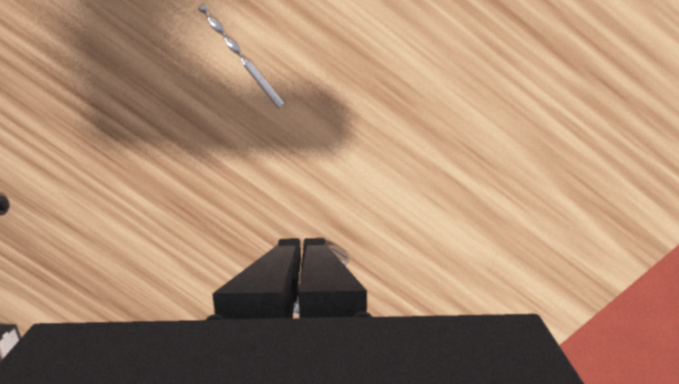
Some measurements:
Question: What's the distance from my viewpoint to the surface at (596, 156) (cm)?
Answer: Roughly 26.2 cm from the viewpoint.

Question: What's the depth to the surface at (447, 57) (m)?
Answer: 0.253 m.

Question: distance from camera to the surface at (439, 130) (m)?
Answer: Somewhere near 0.267 m.

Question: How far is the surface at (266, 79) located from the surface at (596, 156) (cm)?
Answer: Around 17.7 cm, point to point.

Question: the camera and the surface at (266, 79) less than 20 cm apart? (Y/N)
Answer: N

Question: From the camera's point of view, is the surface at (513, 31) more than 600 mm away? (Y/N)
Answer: N

